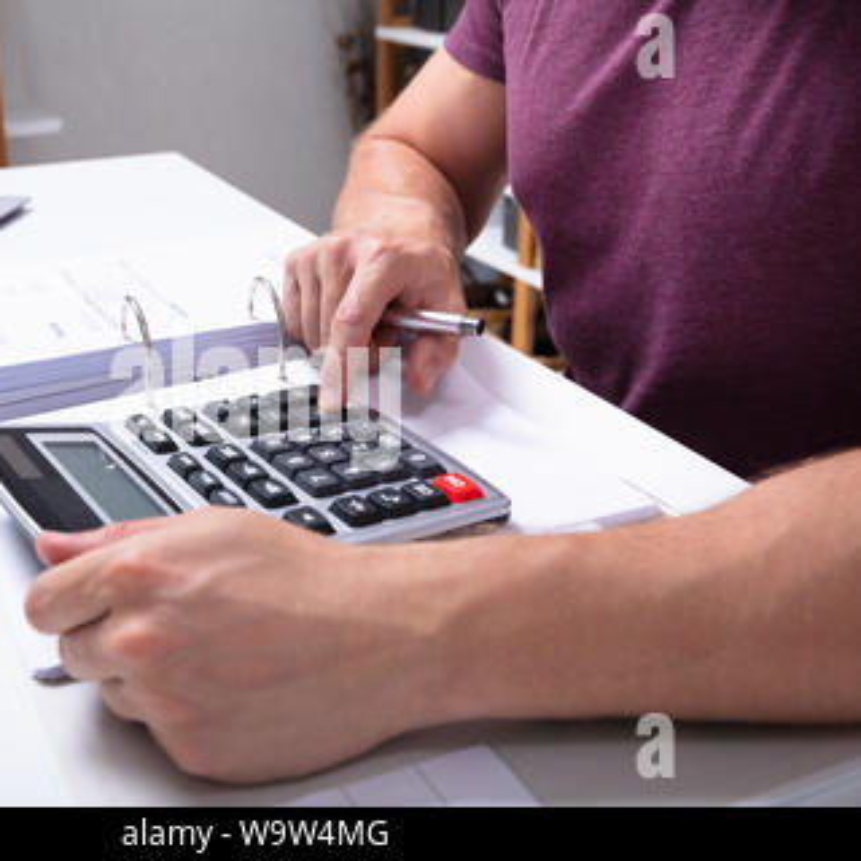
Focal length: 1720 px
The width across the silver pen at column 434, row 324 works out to 0.9 cm.
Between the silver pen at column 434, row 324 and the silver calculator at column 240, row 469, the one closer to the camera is the silver calculator.
